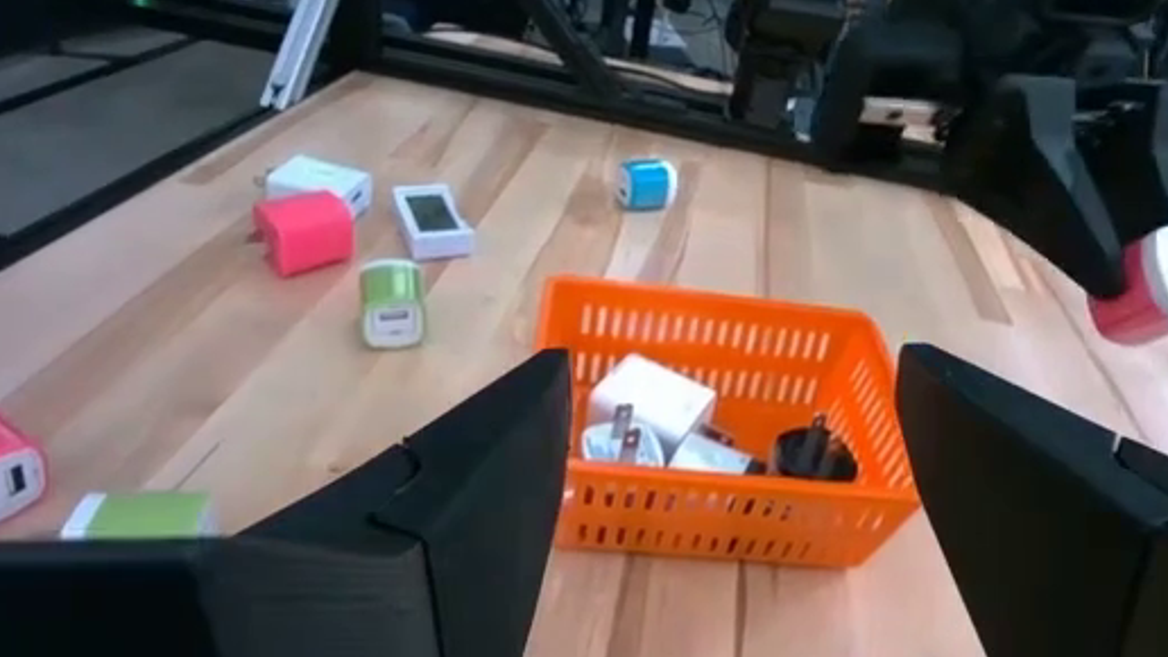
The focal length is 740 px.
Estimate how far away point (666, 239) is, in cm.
49.6
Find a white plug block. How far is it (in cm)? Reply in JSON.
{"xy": [673, 404], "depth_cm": 30.9}
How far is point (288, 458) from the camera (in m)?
0.292
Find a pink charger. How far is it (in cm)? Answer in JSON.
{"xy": [306, 220], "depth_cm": 38.2}
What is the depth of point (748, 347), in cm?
34.4
